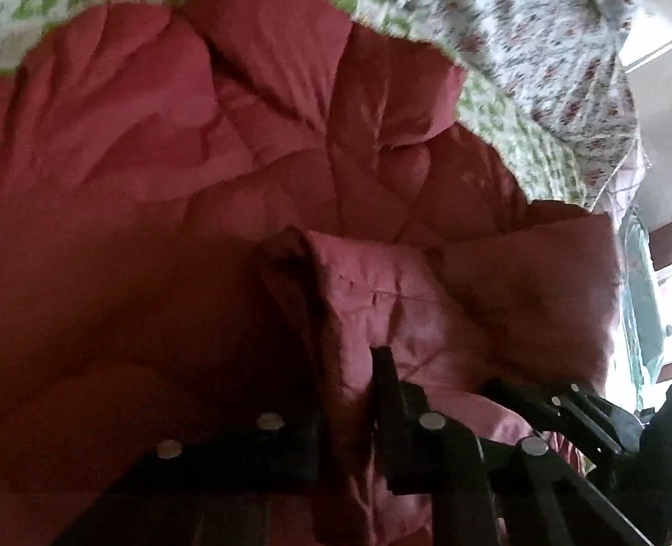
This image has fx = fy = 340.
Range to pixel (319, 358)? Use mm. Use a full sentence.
The camera sees pixel (319, 358) at a depth of 110 mm.
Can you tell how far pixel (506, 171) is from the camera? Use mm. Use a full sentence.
Pixel (506, 171) is at a depth of 297 mm.
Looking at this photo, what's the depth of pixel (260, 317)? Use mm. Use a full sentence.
Seen from the camera, pixel (260, 317) lies at a depth of 135 mm.
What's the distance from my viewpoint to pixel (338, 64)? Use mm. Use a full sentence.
As far as I can tell, pixel (338, 64) is 220 mm from the camera.
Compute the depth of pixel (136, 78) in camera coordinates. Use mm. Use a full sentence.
The range from the camera to pixel (136, 78) is 121 mm.
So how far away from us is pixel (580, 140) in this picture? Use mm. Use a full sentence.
As far as I can tell, pixel (580, 140) is 592 mm from the camera.
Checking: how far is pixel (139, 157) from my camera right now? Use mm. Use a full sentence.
In camera coordinates, pixel (139, 157) has a depth of 121 mm.
